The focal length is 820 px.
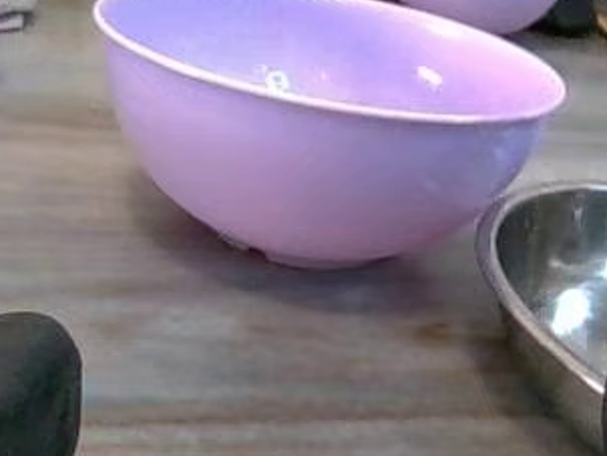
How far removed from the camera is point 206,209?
0.23 metres

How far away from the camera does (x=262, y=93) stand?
0.619 feet

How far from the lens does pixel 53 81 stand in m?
0.37

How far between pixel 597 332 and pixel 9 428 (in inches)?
7.83

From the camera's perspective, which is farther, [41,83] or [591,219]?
[41,83]

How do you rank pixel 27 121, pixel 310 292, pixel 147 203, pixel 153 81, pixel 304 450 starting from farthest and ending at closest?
pixel 27 121, pixel 147 203, pixel 310 292, pixel 153 81, pixel 304 450

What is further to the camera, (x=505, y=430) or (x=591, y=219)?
(x=591, y=219)

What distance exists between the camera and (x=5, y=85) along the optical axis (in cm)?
35.8

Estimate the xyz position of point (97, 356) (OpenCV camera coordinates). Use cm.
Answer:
(-5.1, 3.2, 19.9)

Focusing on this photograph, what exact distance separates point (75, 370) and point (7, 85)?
0.957 ft

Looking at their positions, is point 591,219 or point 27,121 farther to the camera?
point 27,121

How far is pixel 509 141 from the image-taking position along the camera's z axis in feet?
0.67

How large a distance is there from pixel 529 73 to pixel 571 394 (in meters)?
0.12

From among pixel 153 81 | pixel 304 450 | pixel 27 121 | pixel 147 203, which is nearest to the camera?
pixel 304 450

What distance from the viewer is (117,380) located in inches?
7.55

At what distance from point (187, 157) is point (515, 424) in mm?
108

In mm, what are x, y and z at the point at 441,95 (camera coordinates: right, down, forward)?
(48, -46, 292)

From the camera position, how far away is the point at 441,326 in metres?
0.24

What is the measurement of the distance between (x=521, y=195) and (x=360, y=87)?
0.09 meters

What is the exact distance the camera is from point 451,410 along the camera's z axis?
0.665 ft

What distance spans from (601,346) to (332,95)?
0.14 meters

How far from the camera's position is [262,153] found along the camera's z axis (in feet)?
0.65

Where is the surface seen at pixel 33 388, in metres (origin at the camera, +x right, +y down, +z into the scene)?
(-0.027, 0.016, 0.080)
